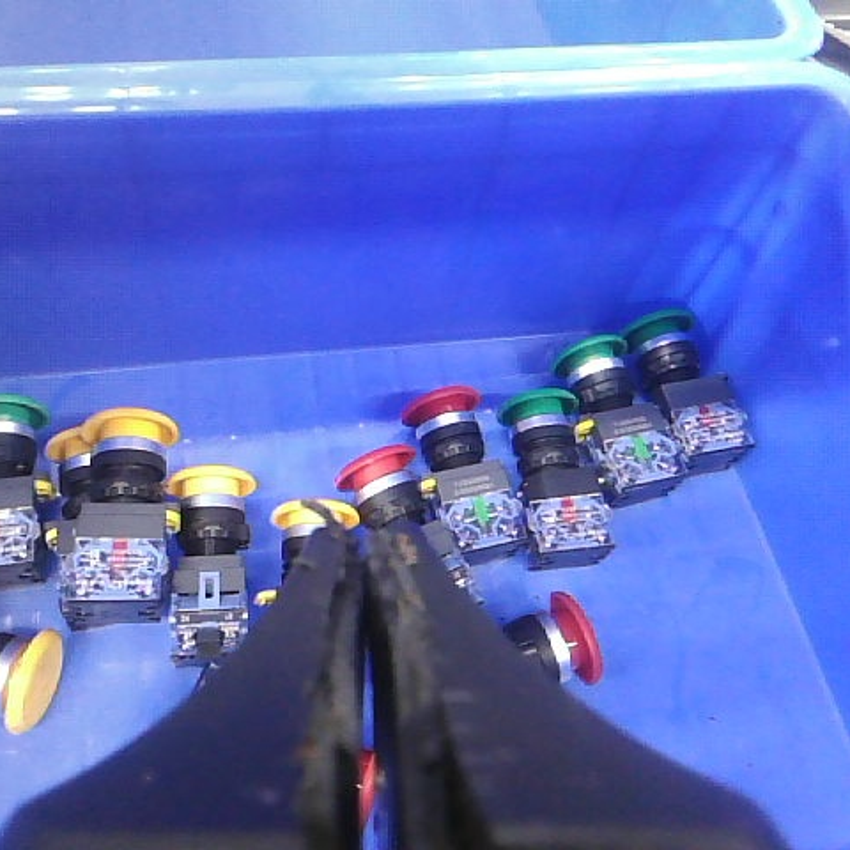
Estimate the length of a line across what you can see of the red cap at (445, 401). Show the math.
Real size ≈ 3.6 cm
Opposite edges: (402, 414), (479, 392)
Size in the image = √((479 − 402)² + (414 − 392)²) = 80 px
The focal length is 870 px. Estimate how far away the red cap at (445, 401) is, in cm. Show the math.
Depth = focal length × real size ÷ size in the image = 870 × 3.6 ÷ 80 = 39.1 cm
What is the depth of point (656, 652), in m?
0.37
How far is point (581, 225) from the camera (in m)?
0.39
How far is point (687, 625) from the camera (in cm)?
38.2
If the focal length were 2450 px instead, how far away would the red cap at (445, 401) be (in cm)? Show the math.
Depth = focal length × real size ÷ size in the image = 2450 × 3.6 ÷ 80 = 110.2 cm
